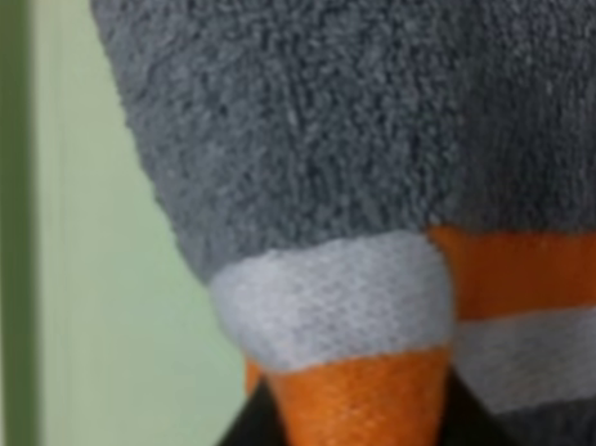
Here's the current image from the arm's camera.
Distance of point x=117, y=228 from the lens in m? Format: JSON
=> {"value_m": 0.245}
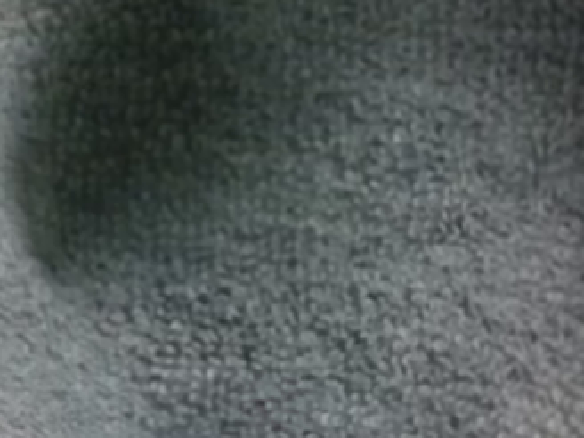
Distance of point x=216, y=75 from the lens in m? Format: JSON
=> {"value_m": 0.130}
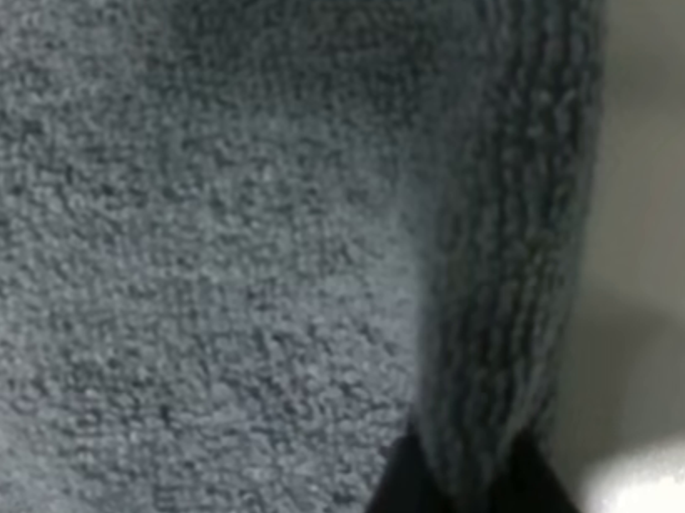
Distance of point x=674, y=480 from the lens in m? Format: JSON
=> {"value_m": 0.126}
